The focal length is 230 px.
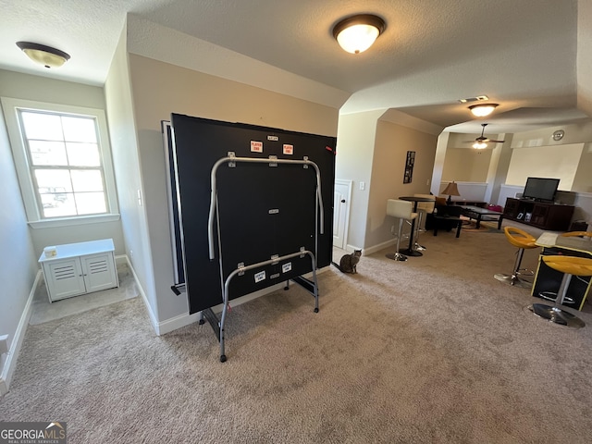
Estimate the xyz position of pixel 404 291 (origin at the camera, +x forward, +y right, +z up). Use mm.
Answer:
(2934, 1376, -884)

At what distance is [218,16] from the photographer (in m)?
1.50

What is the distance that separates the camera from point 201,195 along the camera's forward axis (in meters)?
1.70

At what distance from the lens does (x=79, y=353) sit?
1.87m

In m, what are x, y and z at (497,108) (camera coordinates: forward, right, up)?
(3.40, 2.95, 1.66)

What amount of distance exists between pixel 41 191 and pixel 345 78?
13.0ft

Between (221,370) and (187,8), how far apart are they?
2461 mm

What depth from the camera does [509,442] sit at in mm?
1329

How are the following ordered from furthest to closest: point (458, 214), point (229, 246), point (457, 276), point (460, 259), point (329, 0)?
point (458, 214) → point (460, 259) → point (457, 276) → point (229, 246) → point (329, 0)

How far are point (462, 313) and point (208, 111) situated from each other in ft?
10.7

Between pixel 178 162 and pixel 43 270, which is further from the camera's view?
pixel 43 270

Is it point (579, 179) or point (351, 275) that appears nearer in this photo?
point (351, 275)

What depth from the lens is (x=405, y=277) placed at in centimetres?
331

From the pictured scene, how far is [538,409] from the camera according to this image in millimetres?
1516

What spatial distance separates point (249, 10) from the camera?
1.44 m

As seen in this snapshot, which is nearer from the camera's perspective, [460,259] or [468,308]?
[468,308]

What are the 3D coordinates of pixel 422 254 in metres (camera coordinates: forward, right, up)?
(4.17, 2.27, -0.59)

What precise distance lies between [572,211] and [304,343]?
7916 millimetres

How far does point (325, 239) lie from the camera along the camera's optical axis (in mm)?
2541

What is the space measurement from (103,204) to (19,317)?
5.75 ft

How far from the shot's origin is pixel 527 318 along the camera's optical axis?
2432 mm

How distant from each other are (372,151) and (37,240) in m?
4.79

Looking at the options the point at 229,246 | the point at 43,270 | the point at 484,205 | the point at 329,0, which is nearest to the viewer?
the point at 329,0
